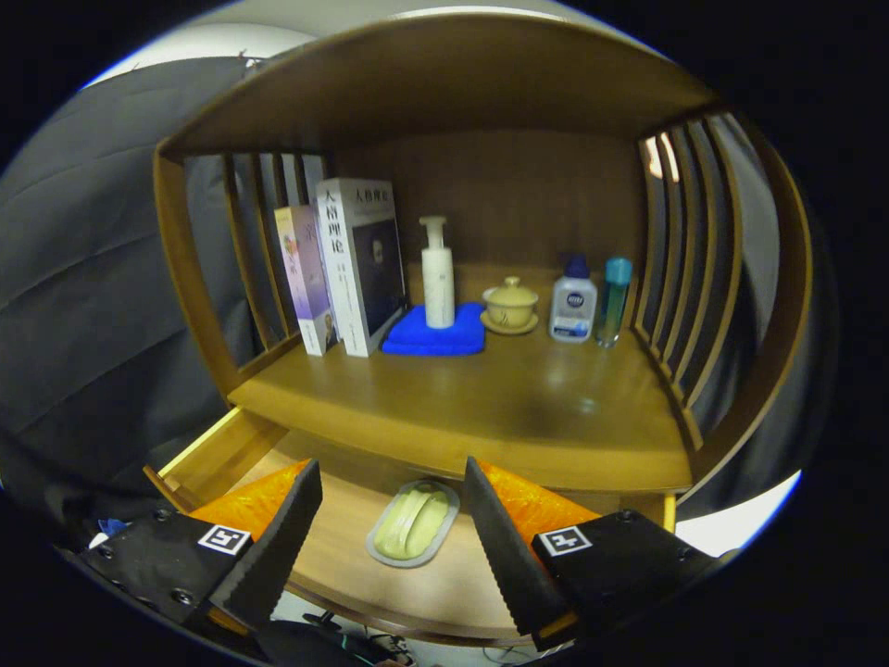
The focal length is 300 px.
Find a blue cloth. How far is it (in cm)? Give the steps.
Location: (419, 341)
Endpoints: (391, 329), (484, 329)
Apparent size = 484 − 391 = 93 px
Physical size ≈ 12.7 cm
Depth = focal length × physical size ÷ apparent size = 300 × 12.7 ÷ 93 = 41.0 cm
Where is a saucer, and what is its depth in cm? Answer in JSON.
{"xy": [494, 327], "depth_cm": 41.5}
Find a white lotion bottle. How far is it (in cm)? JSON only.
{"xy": [436, 256], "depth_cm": 39.0}
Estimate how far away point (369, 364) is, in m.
0.39
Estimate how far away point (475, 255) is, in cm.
46.4
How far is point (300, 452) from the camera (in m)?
0.38
